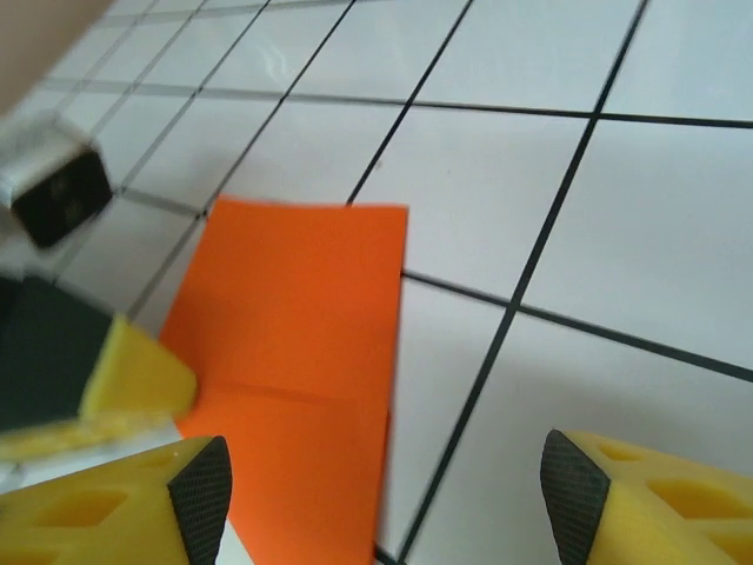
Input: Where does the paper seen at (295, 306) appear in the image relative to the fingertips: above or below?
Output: above
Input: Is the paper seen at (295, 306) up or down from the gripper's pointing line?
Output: down
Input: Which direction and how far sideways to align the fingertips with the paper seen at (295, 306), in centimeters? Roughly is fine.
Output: left 4
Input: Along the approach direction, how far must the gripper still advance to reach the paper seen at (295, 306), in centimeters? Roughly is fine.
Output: 12
